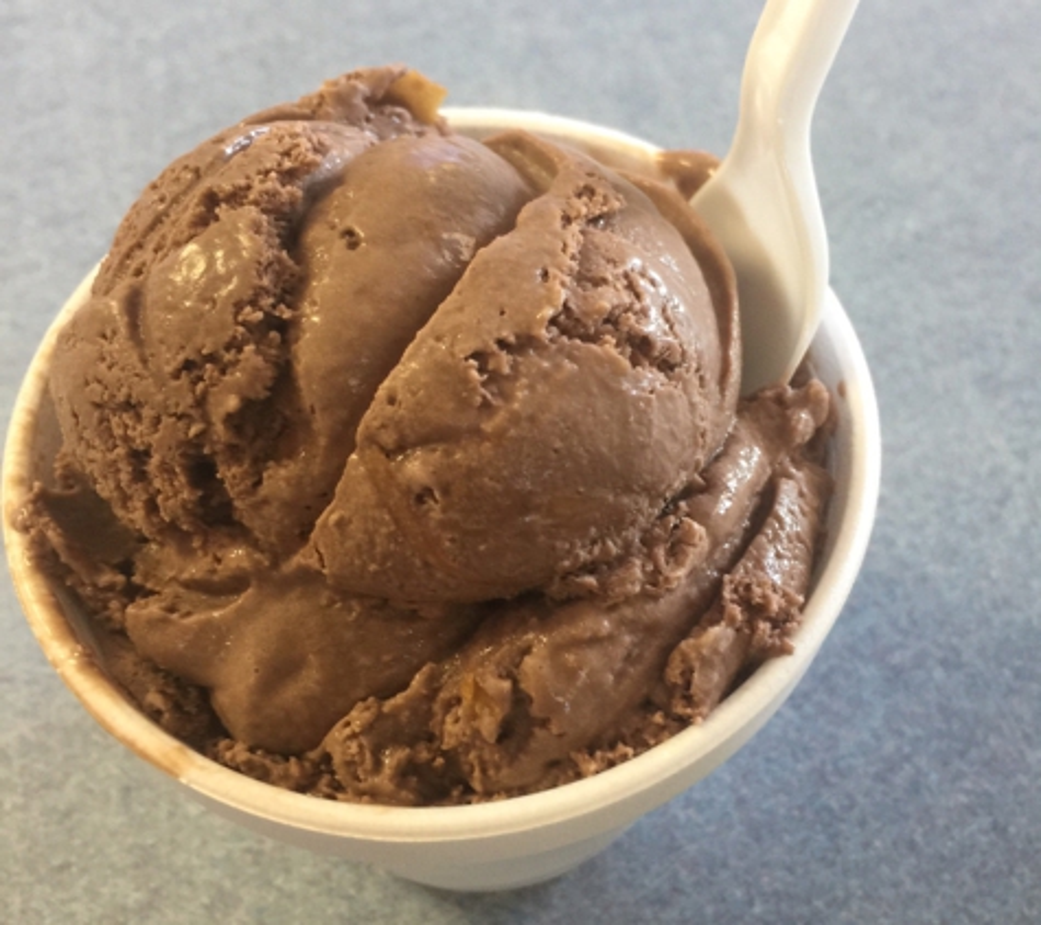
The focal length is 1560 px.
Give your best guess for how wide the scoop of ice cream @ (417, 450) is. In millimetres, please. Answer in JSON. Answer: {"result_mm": 75}
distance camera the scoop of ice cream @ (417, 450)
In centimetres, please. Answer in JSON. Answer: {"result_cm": 14.5}
